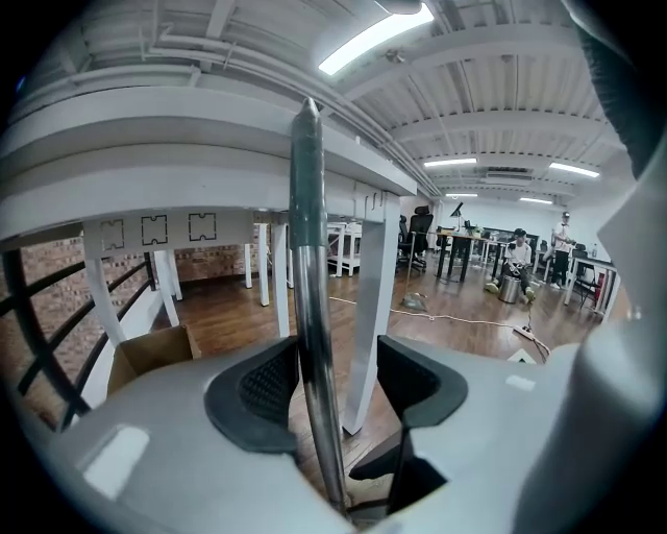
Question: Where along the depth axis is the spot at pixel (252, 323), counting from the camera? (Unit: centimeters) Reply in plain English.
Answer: Relative to the camera, the spot at pixel (252, 323) sits at a depth of 101cm.

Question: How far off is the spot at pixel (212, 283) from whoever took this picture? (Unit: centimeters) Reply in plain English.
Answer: From the lens, the spot at pixel (212, 283) is about 155cm away.

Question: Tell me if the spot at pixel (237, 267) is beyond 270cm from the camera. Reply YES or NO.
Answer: NO.

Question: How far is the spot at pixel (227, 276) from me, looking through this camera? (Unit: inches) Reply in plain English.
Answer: The depth of the spot at pixel (227, 276) is 66in.

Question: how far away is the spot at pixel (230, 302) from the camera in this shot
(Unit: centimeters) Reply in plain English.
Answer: The camera sees the spot at pixel (230, 302) at a depth of 124cm.

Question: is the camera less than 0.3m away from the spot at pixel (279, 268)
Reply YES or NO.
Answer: NO.

